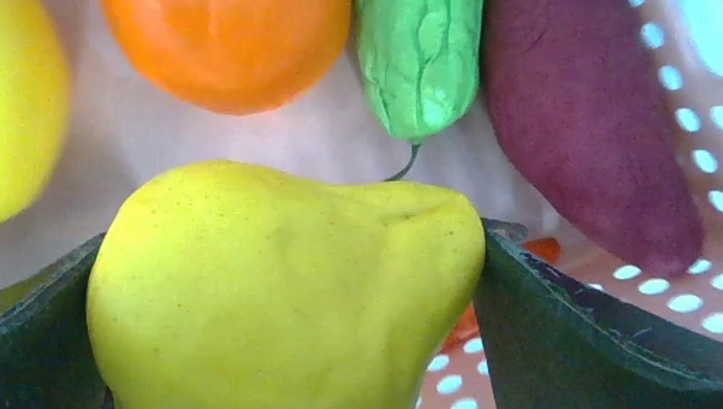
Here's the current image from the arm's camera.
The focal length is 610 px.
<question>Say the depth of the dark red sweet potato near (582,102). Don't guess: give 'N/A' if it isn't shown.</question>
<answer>0.193m</answer>
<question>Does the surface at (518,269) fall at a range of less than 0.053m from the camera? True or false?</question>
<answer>false</answer>
